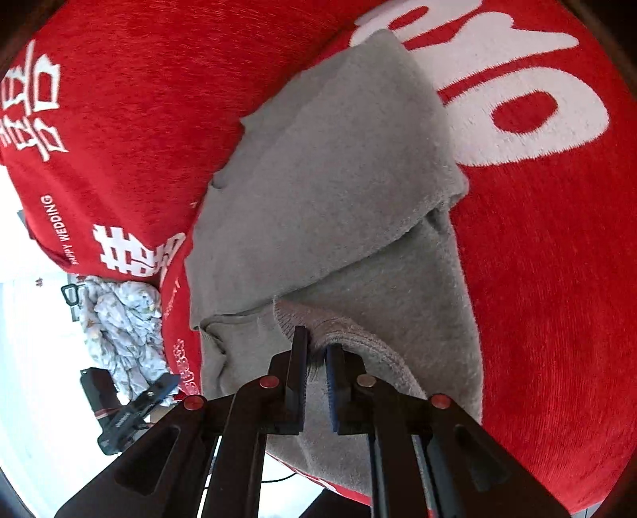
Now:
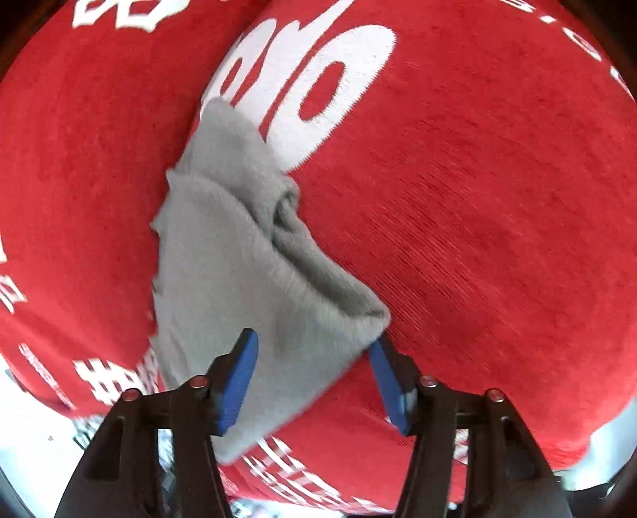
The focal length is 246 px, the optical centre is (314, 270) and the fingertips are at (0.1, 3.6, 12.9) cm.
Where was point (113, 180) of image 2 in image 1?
[220, 60]
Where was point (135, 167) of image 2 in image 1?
[252, 57]
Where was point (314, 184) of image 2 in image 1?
[481, 197]
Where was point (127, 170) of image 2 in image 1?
[242, 56]
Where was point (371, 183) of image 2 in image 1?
[535, 239]
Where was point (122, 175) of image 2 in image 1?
[233, 59]
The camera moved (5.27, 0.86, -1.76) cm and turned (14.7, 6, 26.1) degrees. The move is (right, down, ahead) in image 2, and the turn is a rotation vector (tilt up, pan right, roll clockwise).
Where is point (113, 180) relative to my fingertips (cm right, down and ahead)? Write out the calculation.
Match in image 1: (220, 60)
Lens distortion: too large to triangulate
Depth by eye: about 18.8 cm
Right of the camera: about -22.0 cm
Down from the camera: about -9.9 cm
From the fingertips = (right, down, depth) - fingertips = (-22.0, -9.9, 18.8) - (0.1, 3.6, 12.9) = (-22.1, -13.5, 5.9) cm
Between the fingers? no
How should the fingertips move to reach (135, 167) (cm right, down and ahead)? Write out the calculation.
Match in image 1: (252, 57)
Lens distortion: too large to triangulate
Depth by eye: about 20.2 cm
Right of the camera: about -19.8 cm
Down from the camera: about -11.4 cm
From the fingertips = (right, down, depth) - fingertips = (-19.8, -11.4, 20.2) - (0.1, 3.6, 12.9) = (-19.9, -15.0, 7.3) cm
Between the fingers? no
